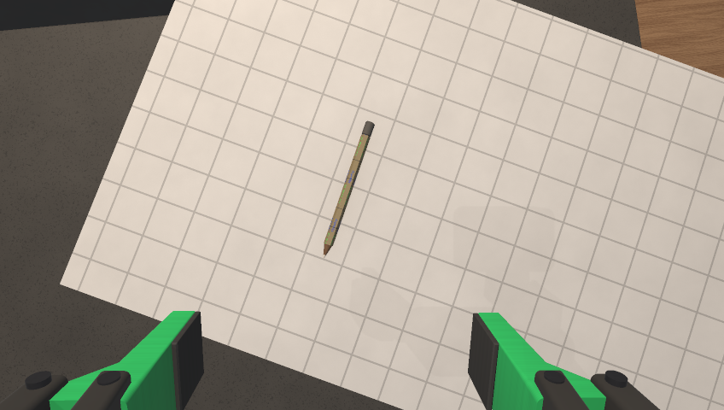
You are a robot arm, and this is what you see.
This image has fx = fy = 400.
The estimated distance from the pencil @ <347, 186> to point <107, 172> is 241 millimeters.
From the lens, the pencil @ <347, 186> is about 397 millimeters away.
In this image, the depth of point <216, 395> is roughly 393 millimeters.
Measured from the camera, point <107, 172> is 402 millimeters away.
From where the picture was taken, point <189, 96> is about 407 millimeters away.
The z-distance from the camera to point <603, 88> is 417 millimeters.
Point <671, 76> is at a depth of 419 millimeters.
